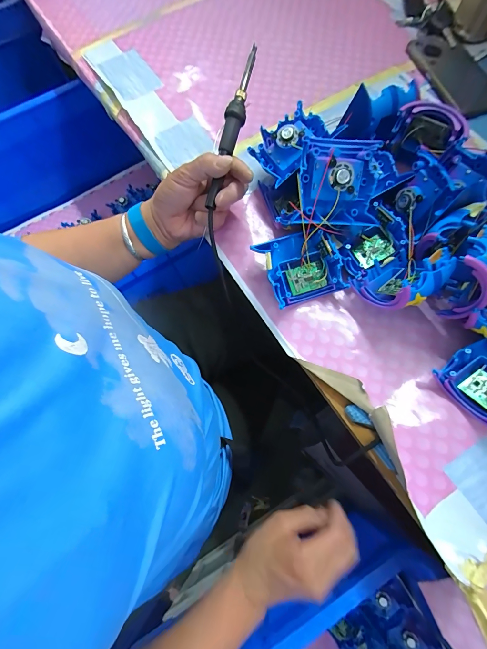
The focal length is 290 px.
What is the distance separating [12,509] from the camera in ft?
0.456

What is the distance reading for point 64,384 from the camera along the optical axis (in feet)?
0.647

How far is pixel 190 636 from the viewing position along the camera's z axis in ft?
0.891

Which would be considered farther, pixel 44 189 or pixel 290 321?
pixel 44 189

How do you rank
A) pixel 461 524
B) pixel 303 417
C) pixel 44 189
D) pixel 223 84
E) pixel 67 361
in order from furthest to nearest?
1. pixel 44 189
2. pixel 303 417
3. pixel 223 84
4. pixel 461 524
5. pixel 67 361

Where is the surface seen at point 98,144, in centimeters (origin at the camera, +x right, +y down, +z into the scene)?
(-35.3, -44.0, 78.5)

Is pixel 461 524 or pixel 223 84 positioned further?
pixel 223 84

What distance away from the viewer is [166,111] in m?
0.480

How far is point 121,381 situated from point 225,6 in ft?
2.173

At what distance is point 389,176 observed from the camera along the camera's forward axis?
0.365 metres

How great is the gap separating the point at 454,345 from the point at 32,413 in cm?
37.7

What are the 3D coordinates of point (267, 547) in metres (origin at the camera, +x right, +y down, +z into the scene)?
(0.026, 0.237, 0.293)

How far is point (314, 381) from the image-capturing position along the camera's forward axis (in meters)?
0.321

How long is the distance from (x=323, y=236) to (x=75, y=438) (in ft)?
0.938

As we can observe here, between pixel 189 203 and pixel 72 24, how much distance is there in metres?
0.507

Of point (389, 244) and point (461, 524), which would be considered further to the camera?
point (389, 244)

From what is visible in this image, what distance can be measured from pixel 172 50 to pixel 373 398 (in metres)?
0.631

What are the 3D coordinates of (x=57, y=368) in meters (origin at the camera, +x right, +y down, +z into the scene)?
(-0.121, 0.031, 0.201)

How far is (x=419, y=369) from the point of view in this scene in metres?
0.305

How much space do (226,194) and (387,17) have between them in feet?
1.574

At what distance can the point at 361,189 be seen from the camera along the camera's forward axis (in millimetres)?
323

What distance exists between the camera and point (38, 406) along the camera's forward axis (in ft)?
0.569

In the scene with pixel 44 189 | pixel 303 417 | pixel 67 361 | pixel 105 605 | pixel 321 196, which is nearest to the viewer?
pixel 105 605
